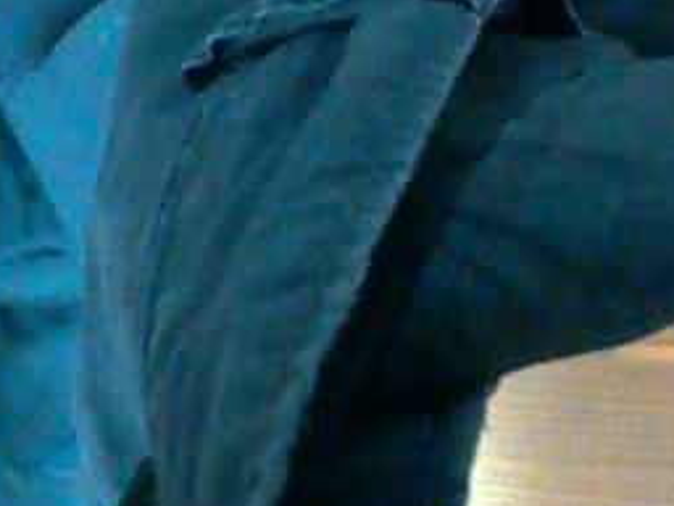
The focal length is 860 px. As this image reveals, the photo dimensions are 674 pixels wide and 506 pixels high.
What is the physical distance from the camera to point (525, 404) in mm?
303

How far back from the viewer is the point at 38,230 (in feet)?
0.955

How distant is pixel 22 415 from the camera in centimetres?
31.1

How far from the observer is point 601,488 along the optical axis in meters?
0.308

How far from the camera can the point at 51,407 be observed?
0.309 meters

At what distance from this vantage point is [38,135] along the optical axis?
27.8cm

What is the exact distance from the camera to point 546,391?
0.302 m

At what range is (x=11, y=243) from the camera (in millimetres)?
292

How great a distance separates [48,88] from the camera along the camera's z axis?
0.271 meters
